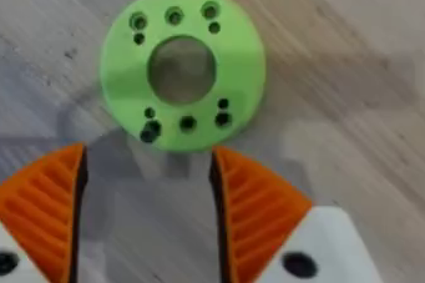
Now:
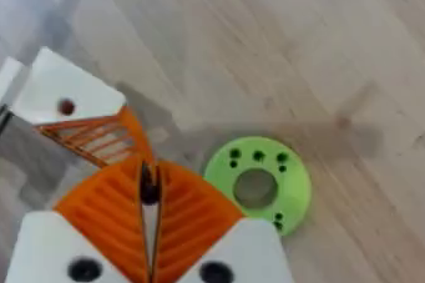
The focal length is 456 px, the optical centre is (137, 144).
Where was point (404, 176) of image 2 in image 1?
[393, 9]
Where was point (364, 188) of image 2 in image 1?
[337, 42]
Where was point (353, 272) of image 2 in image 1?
[343, 170]
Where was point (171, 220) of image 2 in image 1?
on the gripper
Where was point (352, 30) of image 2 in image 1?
out of view
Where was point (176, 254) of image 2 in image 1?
on the gripper
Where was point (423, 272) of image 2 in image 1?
out of view
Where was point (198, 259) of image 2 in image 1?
on the gripper
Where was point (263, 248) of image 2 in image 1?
on the gripper
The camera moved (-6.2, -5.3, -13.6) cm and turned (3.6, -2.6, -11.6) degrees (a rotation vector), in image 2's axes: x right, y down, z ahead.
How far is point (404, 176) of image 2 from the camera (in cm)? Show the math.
In image 1: (393, 9)
Lens distortion: small
With the camera's turn undone = (393, 9) rotated by (-3.6, 2.6, 11.6) degrees = (437, 93)
Shift in y = 93 - 176 = -83 px
Pixels from centre = 93 - 144 = -51 px
Depth = (focal length × move down - pixels from centre × move ahead) / shift = (456 × (-5.3) - (-51) × (-13.6)) / (-83) = (-2416.8 - 693.6) / (-83) = -3110.4 / (-83) = 37.5 cm
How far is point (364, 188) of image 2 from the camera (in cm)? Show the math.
In image 1: (337, 42)
Lens distortion: small
With the camera's turn undone = (337, 42) rotated by (-3.6, 2.6, 11.6) degrees = (374, 114)
Shift in y = 114 - 188 = -74 px
Pixels from centre = 114 - 144 = -30 px
Depth = (focal length × move down - pixels from centre × move ahead) / shift = (456 × (-5.3) - (-30) × (-13.6)) / (-74) = (-2416.8 - 408) / (-74) = -2824.8 / (-74) = 38.2 cm
